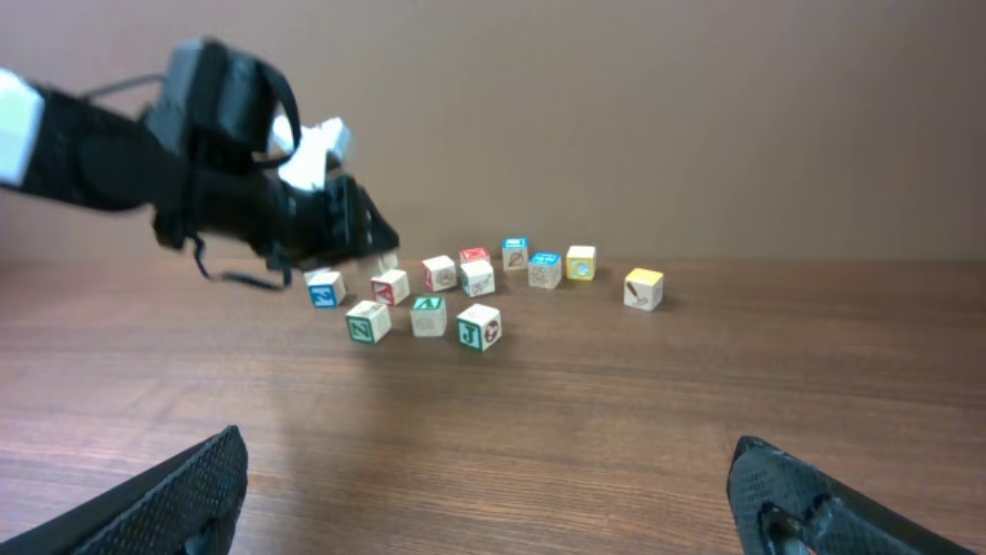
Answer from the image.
What's the range from the camera to the whitish wooden cube located at (478, 322)? Answer in cm. Approx. 45.5 cm
The whitish wooden cube located at (478, 322): left or right of the hand? Left
